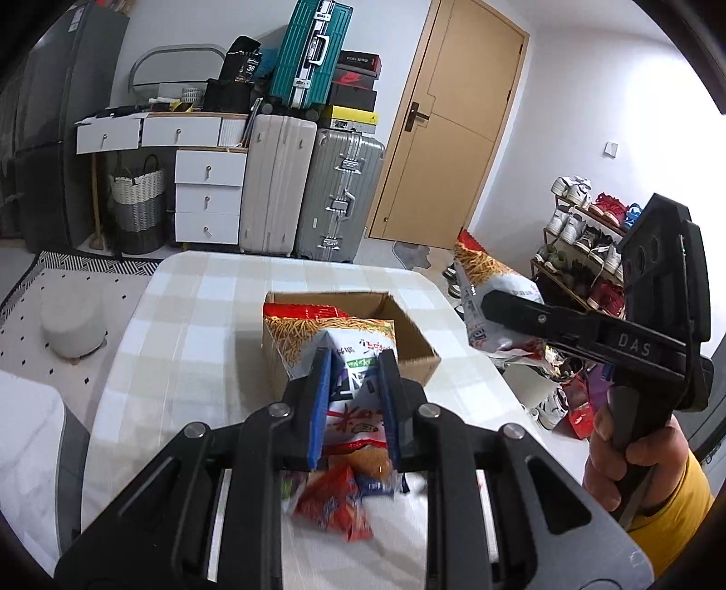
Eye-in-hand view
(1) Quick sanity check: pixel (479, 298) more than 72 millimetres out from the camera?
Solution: Yes.
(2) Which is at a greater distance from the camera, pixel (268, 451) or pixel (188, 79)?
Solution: Pixel (188, 79).
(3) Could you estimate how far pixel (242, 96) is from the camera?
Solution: Approx. 1007 millimetres.
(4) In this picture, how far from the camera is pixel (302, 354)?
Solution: Approx. 136 millimetres.
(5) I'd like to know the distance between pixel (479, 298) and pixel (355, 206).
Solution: Approx. 1279 millimetres.
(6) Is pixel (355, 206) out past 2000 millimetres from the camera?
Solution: No.
